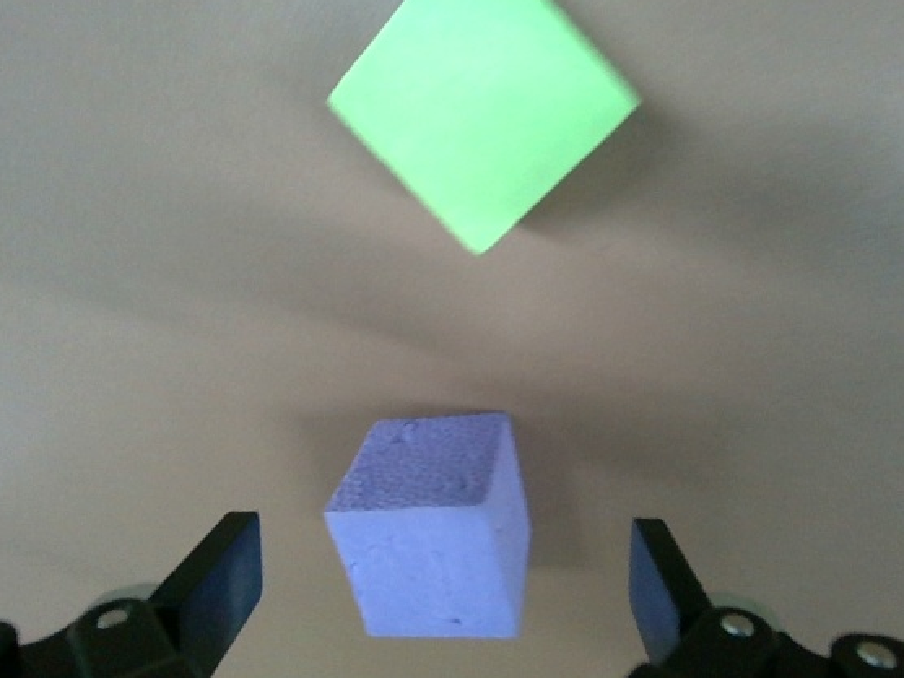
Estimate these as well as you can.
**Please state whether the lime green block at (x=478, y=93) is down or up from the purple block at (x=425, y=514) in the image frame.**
up

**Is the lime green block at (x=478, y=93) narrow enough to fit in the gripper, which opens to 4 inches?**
yes

